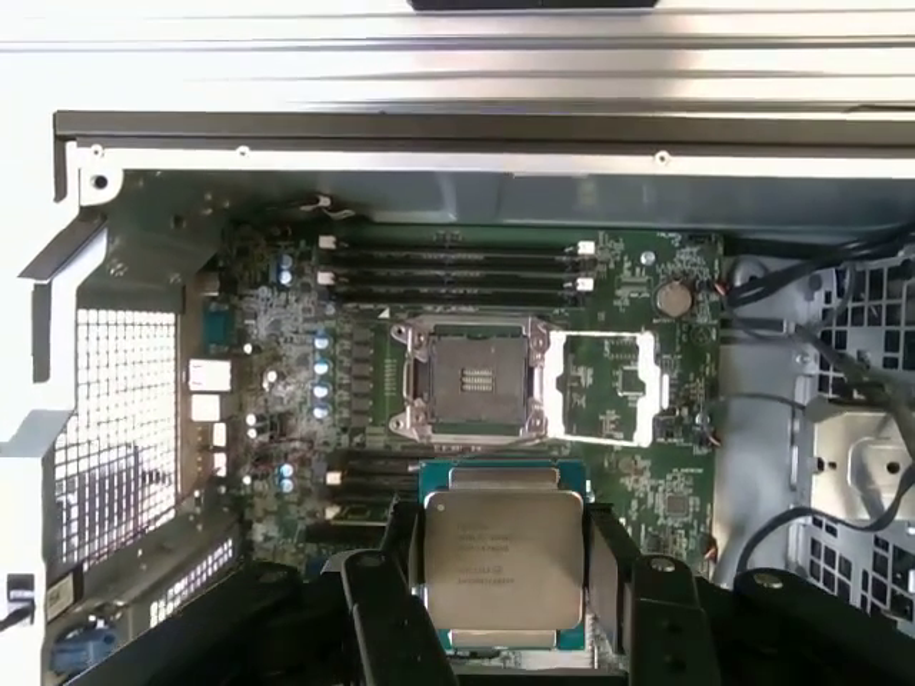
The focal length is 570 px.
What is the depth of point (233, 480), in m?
0.340
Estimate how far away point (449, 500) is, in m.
0.153
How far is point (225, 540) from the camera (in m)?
0.326
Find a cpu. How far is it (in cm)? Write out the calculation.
Pixel: (505, 559)
Edges: (498, 460), (498, 648)
Size in pixels = 648 - 460 = 188 px
Real size ~ 5.0 cm
Depth = focal length * real size / size in pixels = 570 * 5.0 / 188 = 15.2 cm
